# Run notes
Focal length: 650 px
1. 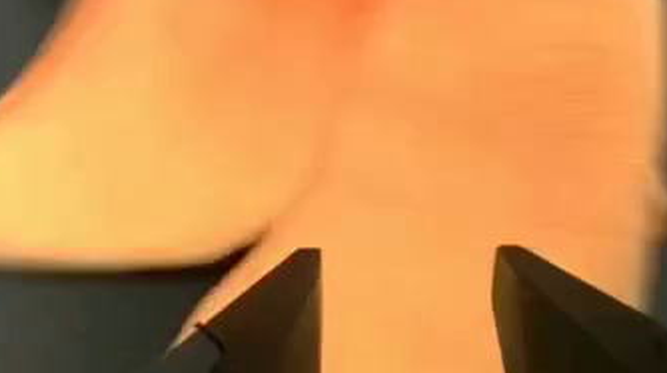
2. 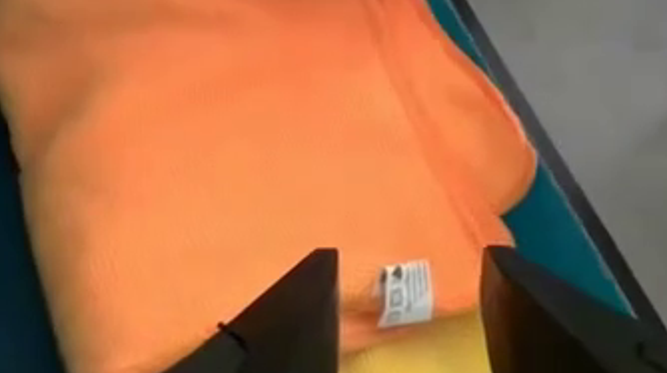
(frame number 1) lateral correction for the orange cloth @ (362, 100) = 5 millimetres left.
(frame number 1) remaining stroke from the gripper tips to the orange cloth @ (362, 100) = 109 millimetres.
